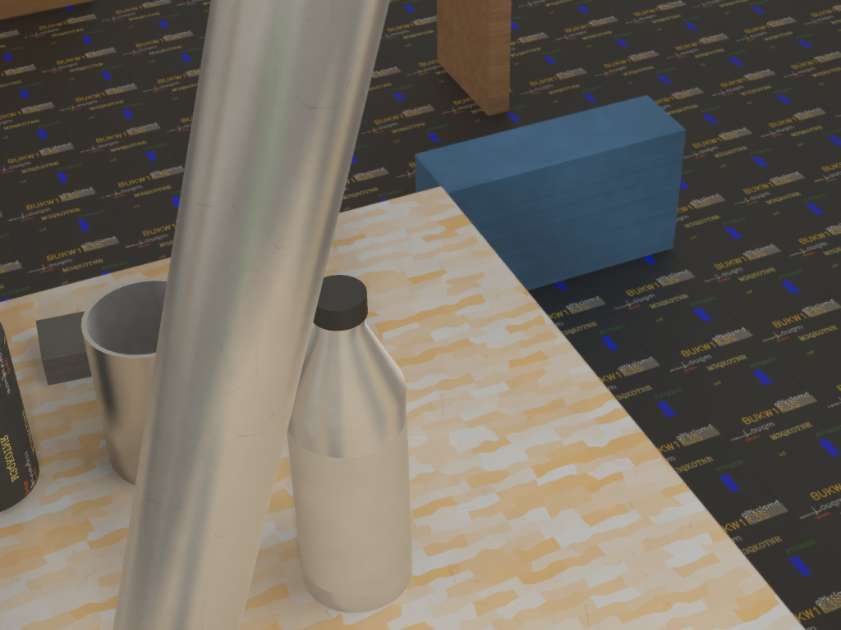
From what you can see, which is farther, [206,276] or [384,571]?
[384,571]

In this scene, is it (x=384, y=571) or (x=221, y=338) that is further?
(x=384, y=571)

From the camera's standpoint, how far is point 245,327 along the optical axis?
39.5cm

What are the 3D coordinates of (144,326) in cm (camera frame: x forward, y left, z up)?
(94.0, 17.8, -0.8)

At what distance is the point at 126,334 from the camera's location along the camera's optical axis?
0.936 meters

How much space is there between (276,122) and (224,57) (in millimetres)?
20

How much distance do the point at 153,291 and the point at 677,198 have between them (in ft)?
5.303

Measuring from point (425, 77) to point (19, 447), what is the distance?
2.153 metres

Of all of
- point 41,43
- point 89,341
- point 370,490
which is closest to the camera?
point 370,490

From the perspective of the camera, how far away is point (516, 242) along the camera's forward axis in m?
2.325

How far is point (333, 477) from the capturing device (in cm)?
77.8

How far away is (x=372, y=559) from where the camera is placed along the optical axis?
82.1cm

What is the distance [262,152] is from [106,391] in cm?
55.6

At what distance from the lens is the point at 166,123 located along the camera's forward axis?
9.324 feet

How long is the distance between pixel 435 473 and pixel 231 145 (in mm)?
594

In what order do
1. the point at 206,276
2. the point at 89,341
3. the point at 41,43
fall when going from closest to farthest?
the point at 206,276
the point at 89,341
the point at 41,43

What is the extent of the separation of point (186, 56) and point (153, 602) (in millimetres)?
2694

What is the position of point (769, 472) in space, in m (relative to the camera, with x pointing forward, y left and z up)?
(2.064, -0.495, -0.224)

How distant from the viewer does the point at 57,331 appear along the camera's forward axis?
1017 mm

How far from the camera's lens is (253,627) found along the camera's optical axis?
841 mm

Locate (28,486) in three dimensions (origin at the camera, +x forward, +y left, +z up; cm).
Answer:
(92.0, 24.8, -10.9)

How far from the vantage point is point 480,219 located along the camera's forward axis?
2.265 m
